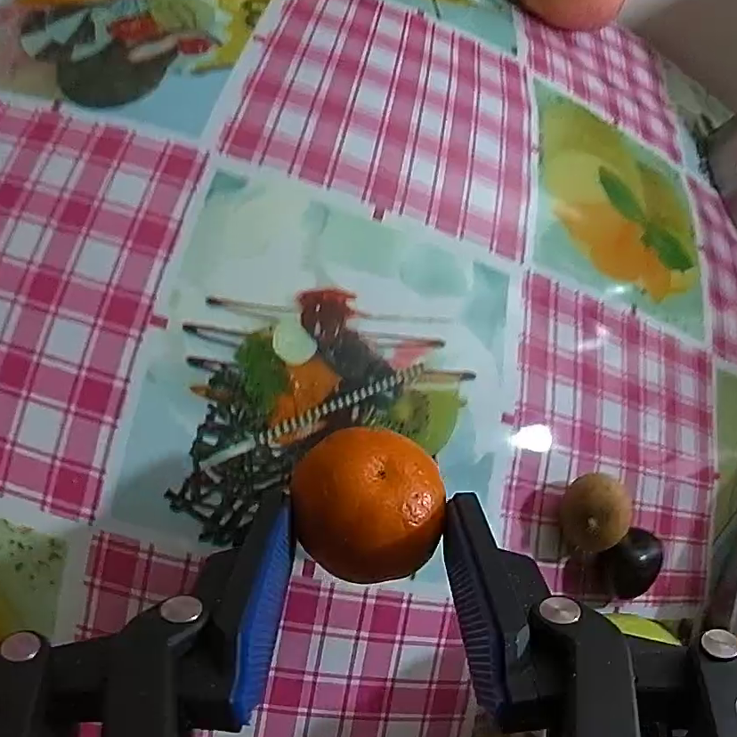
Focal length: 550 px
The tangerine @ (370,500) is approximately 3.5 cm in width.
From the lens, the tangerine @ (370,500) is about 11.5 cm away.
